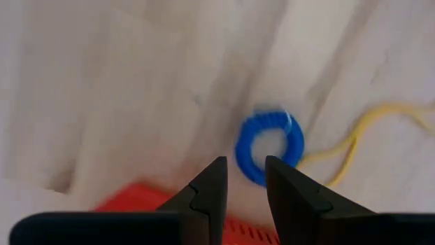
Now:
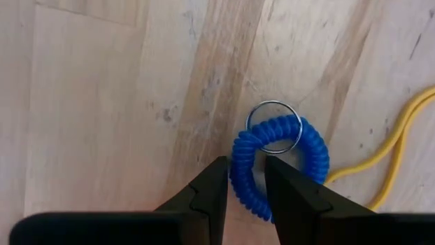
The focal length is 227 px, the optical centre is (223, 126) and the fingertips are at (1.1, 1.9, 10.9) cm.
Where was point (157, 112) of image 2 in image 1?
[191, 97]
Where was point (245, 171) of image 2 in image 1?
[246, 147]
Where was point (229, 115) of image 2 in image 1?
[242, 106]
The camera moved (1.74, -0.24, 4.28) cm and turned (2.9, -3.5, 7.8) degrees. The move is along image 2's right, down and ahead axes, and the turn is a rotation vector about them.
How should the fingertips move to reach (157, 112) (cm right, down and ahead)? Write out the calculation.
In image 1: (191, 97)
Lens distortion: small
Without the rotation = (191, 97) rotated by (-2.9, 3.5, -7.8) degrees = (202, 112)
Shift in x = 202 - 157 = 45 px
Pixels from centre = 202 - 223 = -21 px
Depth = (focal length * move right - pixels from centre * move ahead) / shift = (227 * 1.74 - (-21) * 4.28) / 45 = (394.98 - (-89.88)) / 45 = 484.86 / 45 = 10.8 cm
Right of the camera = (x - centre x) * depth / focal length = (157 - 223) * 10.8 / 227 = -3.1 cm
Down from the camera = (y - centre y) * depth / focal length = (112 - 126) * 10.8 / 227 = -0.7 cm
Offset = (right, down, depth) - fingertips = (-3.1, -0.7, 10.8) - (1.1, 1.9, 10.9) = (-4.2, -2.6, -0.1) cm
Would closing now pinch that exact spot? no
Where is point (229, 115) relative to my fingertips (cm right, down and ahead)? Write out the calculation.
In image 1: (242, 106)
Lens distortion: small
Without the rotation = (242, 106) rotated by (-2.9, 3.5, -7.8) degrees = (254, 114)
Shift in x = 254 - 229 = 25 px
Pixels from centre = 254 - 223 = 31 px
Depth = (focal length * move right - pixels from centre * move ahead) / shift = (227 * 1.74 - 31 * 4.28) / 25 = (394.98 - 132.68) / 25 = 262.3 / 25 = 10.5 cm
Right of the camera = (x - centre x) * depth / focal length = (229 - 223) * 10.5 / 227 = 0.3 cm
Down from the camera = (y - centre y) * depth / focal length = (115 - 126) * 10.5 / 227 = -0.5 cm
Offset = (right, down, depth) - fingertips = (0.3, -0.5, 10.5) - (1.1, 1.9, 10.9) = (-0.8, -2.4, -0.4) cm
Would closing now pinch that exact spot? no
